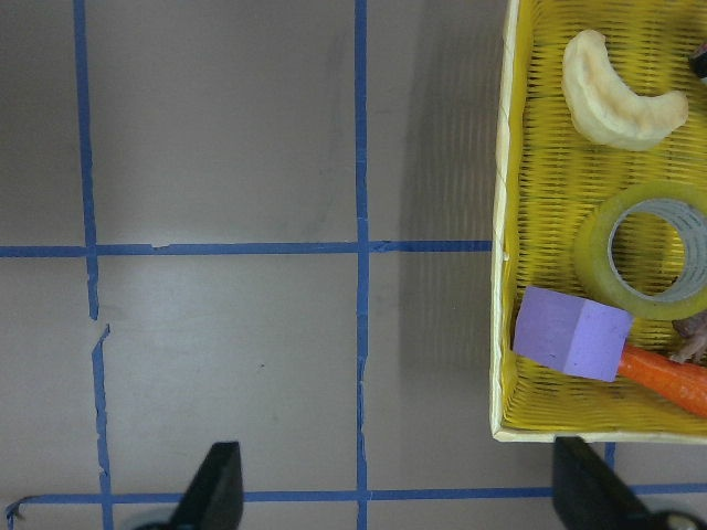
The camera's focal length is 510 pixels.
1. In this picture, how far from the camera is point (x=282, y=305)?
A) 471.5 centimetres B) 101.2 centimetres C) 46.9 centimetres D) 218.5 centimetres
C
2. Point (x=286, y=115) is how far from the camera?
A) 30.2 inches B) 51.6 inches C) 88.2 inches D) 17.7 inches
D
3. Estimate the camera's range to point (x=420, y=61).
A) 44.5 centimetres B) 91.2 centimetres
A
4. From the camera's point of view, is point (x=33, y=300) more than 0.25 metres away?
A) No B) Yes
B
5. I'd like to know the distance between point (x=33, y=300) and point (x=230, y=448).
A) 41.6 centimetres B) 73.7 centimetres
A
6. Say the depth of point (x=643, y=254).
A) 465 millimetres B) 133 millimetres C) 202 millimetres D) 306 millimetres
A
